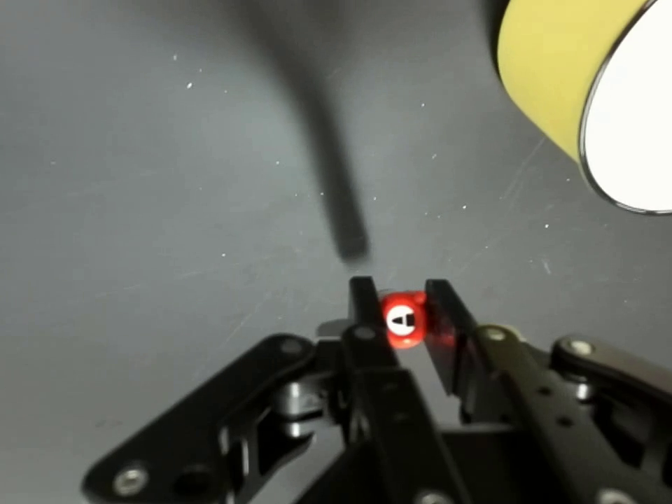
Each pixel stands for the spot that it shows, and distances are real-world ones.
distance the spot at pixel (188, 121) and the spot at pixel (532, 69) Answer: 5.8 inches
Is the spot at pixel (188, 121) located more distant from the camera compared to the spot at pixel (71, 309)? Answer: no
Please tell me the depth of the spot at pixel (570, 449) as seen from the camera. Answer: 3.2 inches
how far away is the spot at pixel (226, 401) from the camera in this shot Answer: 3.9 inches
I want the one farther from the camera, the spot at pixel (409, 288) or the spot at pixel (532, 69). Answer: the spot at pixel (409, 288)
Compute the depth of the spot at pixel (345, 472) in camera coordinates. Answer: 3.4 inches
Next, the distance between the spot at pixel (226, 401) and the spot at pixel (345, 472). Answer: 1.1 inches
